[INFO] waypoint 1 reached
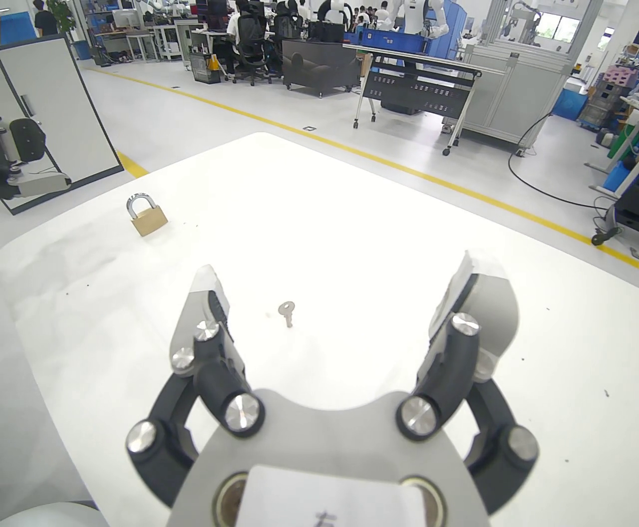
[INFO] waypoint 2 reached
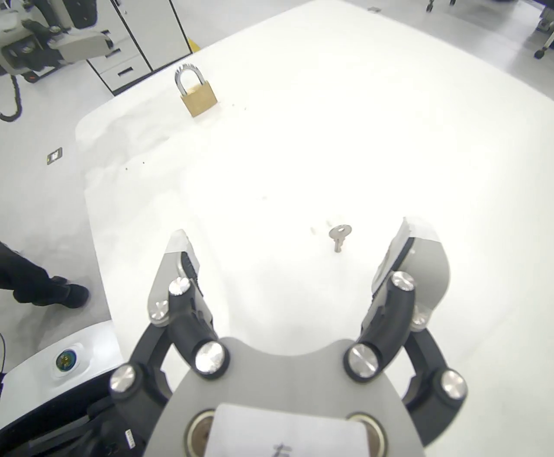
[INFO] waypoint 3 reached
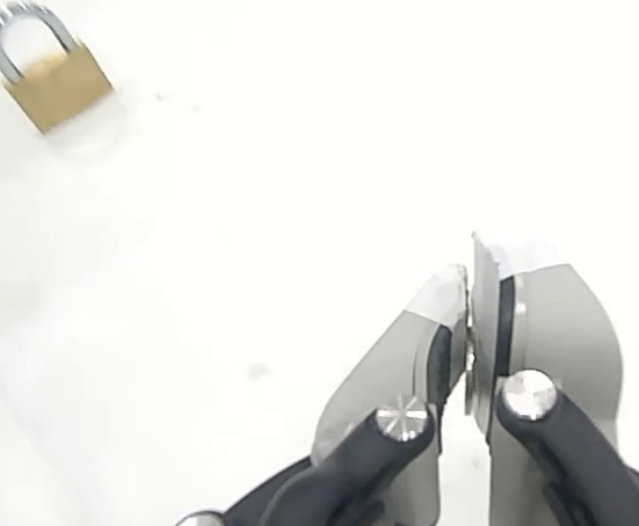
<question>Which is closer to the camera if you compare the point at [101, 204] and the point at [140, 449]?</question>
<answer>Should be the point at [140, 449].</answer>
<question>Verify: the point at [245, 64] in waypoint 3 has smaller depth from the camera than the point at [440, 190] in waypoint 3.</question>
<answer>No</answer>
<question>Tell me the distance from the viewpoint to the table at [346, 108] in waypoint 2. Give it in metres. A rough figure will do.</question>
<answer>That's 0.3 metres.</answer>
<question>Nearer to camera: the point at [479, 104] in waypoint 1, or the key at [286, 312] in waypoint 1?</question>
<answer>The key at [286, 312] in waypoint 1, it seems.</answer>
